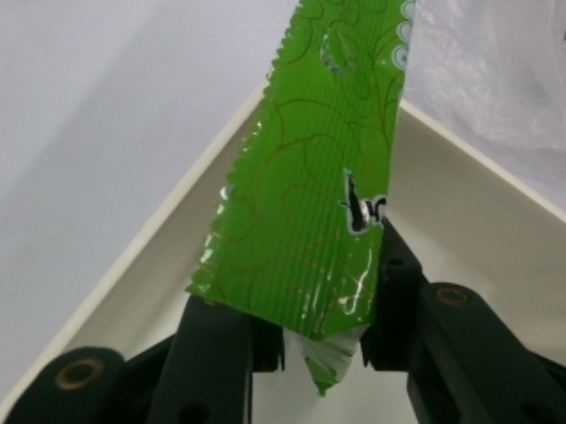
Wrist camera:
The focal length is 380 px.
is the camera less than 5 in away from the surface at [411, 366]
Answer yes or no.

yes

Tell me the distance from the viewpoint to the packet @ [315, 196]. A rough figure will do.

Close to 3 in.

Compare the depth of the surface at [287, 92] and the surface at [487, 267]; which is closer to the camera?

Closer: the surface at [287, 92]

